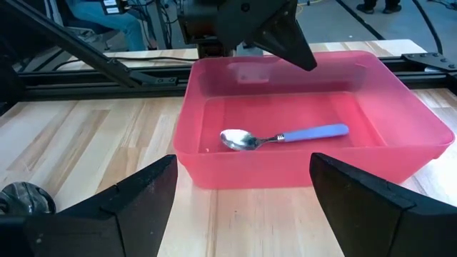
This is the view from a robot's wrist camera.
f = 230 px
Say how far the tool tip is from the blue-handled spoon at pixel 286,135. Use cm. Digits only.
19.3

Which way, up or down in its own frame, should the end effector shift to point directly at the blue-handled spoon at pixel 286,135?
down

